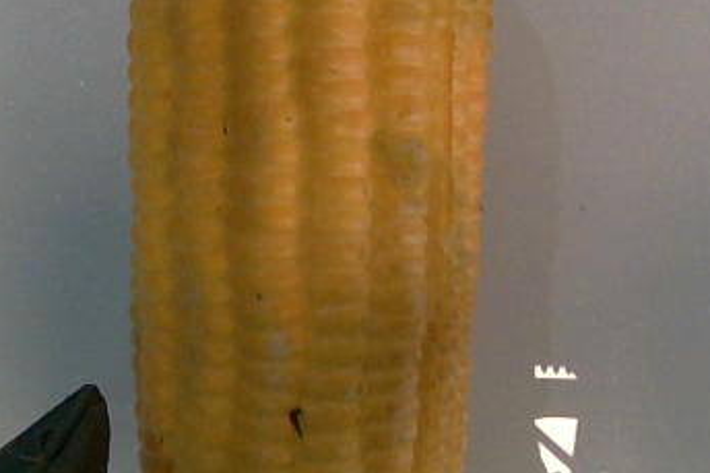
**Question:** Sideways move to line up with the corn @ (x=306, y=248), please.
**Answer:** left: 0.016 m

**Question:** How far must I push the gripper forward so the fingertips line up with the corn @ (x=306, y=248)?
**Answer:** 0.008 m

